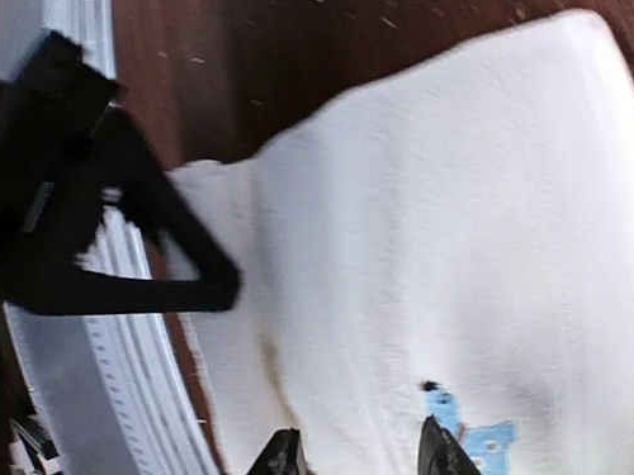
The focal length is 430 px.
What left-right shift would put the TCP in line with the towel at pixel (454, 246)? 27 millimeters to the right
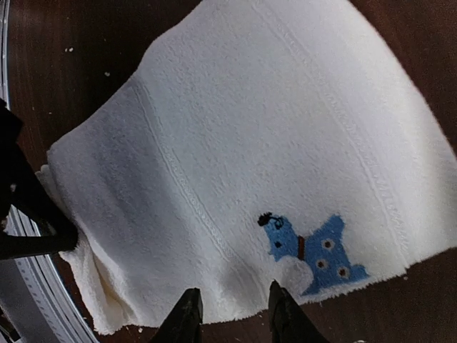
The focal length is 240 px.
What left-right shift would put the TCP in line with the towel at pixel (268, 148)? 14 millimeters to the right
